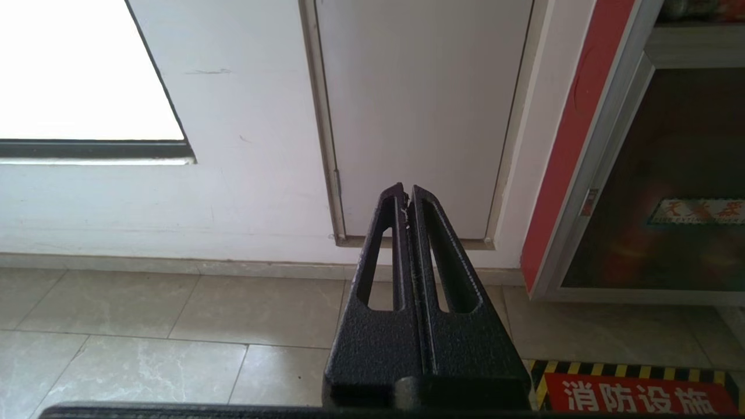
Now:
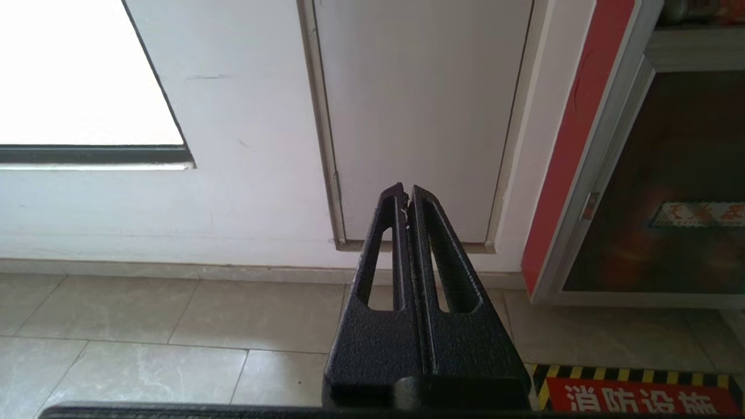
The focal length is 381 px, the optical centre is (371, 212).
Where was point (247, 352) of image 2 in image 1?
[246, 347]
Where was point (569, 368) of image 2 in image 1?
[567, 363]
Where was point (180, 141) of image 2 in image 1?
[181, 136]
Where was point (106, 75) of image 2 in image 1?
[107, 70]
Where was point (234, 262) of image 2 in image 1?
[235, 257]
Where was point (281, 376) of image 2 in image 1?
[281, 371]
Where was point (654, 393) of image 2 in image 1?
[651, 389]
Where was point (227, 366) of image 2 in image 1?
[227, 361]
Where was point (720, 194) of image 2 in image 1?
[719, 191]
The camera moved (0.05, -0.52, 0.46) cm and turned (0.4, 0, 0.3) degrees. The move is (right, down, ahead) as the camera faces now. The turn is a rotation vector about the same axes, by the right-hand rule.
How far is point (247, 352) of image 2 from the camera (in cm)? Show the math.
Match in image 1: (246, 347)
Lens distortion: small
Without the rotation = (246, 347) rotated by (-0.4, 0, -0.3) degrees = (246, 351)
Disparity in x = 246 − 247 = -1 px, too small to triangulate
Depth ≈ 132.3 cm
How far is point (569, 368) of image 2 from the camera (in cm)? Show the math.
Match in image 1: (567, 363)
Lens distortion: small
Without the rotation = (567, 363) rotated by (-0.4, 0, -0.3) degrees = (568, 365)
Disparity in y = 365 − 368 = -3 px, too small to triangulate
Depth ≈ 120.3 cm
